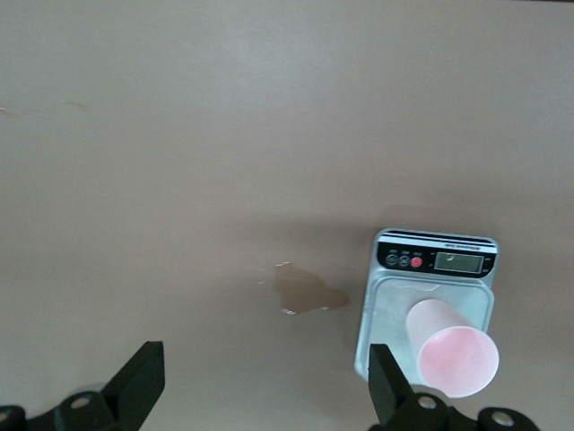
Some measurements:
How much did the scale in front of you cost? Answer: Can't tell from the photo
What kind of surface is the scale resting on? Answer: A plain, smooth beige surface
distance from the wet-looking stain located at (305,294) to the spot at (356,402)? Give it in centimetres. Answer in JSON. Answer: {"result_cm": 18.0}
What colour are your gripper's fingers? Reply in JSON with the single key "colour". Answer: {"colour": "black"}
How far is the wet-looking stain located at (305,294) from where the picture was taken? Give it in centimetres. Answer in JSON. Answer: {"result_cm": 45.2}
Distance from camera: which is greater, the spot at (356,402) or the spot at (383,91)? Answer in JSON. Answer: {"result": "spot at (356,402)"}
